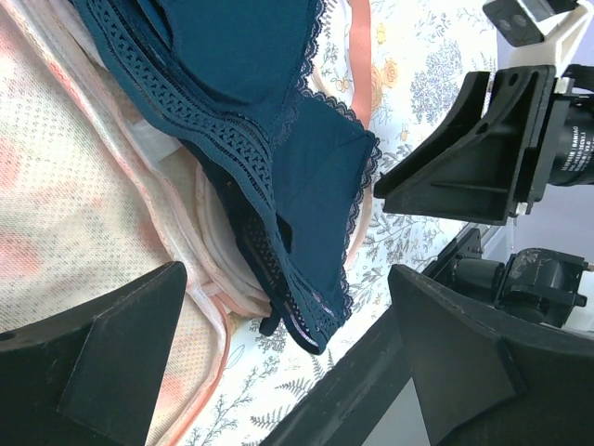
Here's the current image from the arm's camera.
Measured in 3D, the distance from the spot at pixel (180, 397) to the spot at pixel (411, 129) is 0.351 meters.
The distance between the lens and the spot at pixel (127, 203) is 0.201 meters.
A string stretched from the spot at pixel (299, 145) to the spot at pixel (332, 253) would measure 0.078 meters.
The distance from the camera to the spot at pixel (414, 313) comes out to 0.120 meters.
